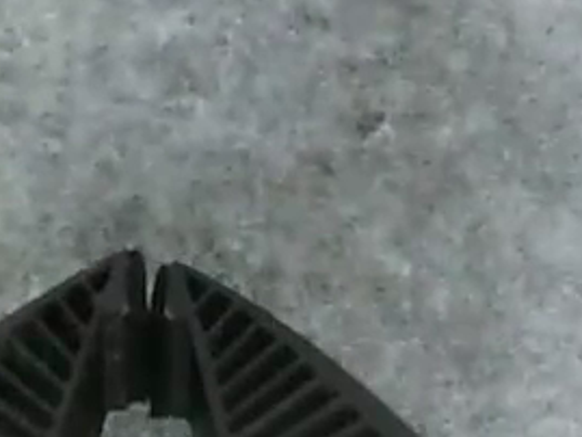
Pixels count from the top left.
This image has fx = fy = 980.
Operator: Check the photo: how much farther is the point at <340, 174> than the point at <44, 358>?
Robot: Around 3.8 cm, I think.
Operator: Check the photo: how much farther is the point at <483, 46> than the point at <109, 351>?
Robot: Around 4.1 cm, I think.
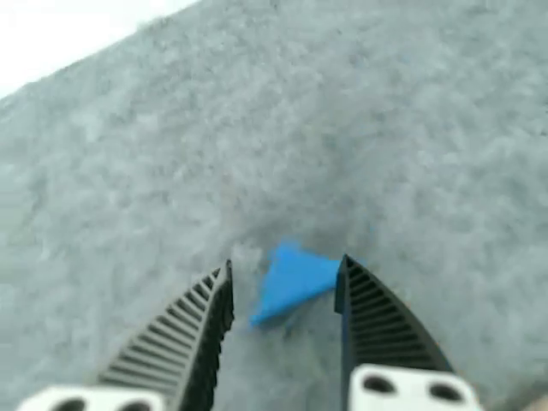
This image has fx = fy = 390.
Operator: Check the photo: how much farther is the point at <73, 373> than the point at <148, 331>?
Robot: Around 8.5 cm, I think.
